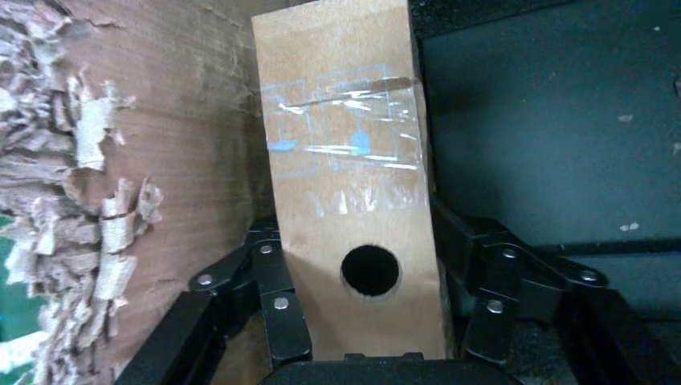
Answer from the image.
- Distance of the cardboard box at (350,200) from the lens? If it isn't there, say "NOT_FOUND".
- Approximately 12.4 cm.
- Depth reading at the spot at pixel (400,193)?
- The depth is 12.1 cm.
